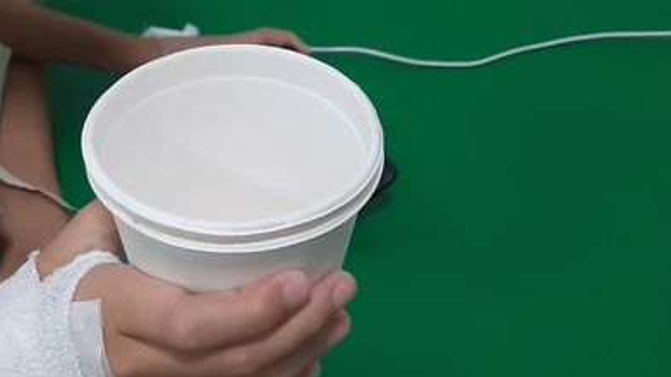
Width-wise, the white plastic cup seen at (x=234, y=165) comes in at 113 millimetres.
